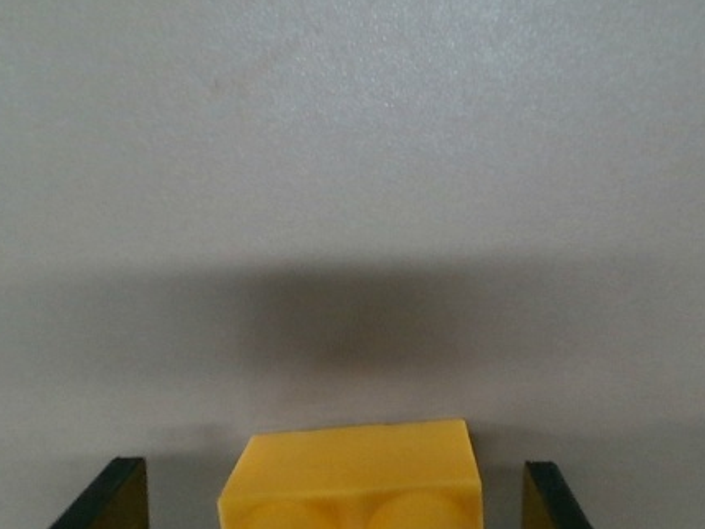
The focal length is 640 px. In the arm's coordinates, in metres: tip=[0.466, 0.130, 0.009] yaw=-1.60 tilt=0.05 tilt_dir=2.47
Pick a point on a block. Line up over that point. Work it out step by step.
Block: pixel (349, 521)
Going straight down, the gripper lands at: (338, 474)
Error right in the picture: about 0.004 m
Error up in the picture: about -0.001 m
Picture right, in the arm's axes = (cos(yaw), sin(yaw)) = (cos(-1.60), sin(-1.60)) = (-0.029, -1.000)
Picture up, in the arm's axes = (-sin(yaw), cos(yaw)) = (1.000, -0.029)
Move = error right * picture right + error up * picture up = 0.004 * (-0.029, -1.000) + (-0.001) * (1.000, -0.029) = (-0.001, -0.004) m
Target = tip + move = (0.466, 0.130) + (-0.001, -0.004) = (0.465, 0.126) m
Distance to move = sqrt((-0.001)^2 + (-0.004)^2) = 0.004 m
Lined up to begin with (within 0.02 m)? 0.004 < 0.02, so yes
